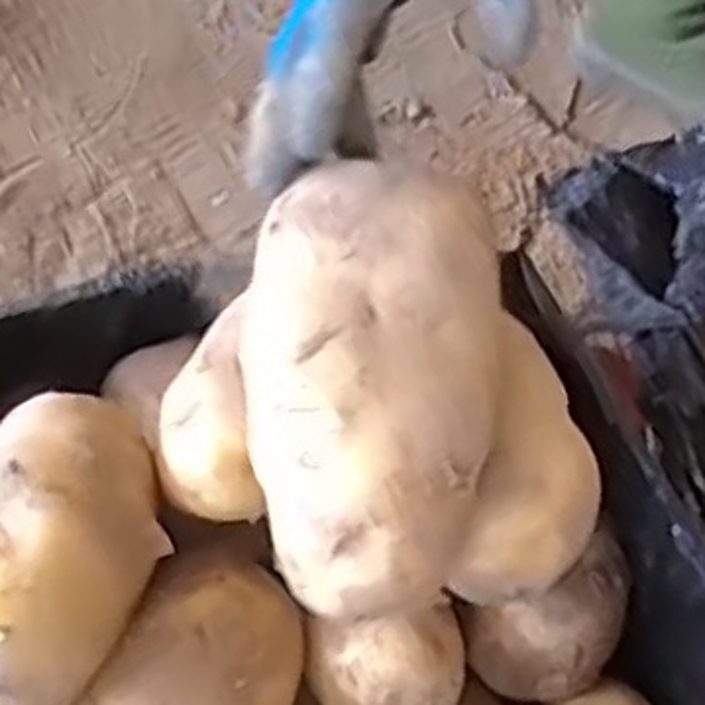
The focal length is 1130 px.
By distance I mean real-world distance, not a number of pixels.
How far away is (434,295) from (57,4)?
0.719m

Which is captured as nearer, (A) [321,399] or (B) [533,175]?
(A) [321,399]

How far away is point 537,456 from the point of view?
0.414 meters

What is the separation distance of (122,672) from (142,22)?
2.394ft

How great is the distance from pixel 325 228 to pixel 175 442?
10.1cm

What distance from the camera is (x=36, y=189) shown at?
868mm

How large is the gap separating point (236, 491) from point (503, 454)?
9.9 centimetres

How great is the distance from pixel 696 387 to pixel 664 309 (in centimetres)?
5.0

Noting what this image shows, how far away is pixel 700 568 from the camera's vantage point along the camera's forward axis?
0.426 meters

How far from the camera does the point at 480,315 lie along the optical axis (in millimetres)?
409

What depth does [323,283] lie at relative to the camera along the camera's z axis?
0.396 meters

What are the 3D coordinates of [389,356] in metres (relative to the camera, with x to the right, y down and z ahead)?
(0.012, 0.002, 0.381)

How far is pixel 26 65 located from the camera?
37.26 inches

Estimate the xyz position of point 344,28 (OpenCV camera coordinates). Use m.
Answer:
(-0.004, -0.113, 0.409)

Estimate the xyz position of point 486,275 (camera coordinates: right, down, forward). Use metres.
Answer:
(0.047, -0.027, 0.417)

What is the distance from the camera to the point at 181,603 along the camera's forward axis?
424 mm

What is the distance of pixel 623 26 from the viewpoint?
900 mm

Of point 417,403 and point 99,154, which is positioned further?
point 99,154

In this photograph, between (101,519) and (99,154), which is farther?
(99,154)

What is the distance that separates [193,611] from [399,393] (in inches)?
4.75

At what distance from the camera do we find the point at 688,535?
1.414ft
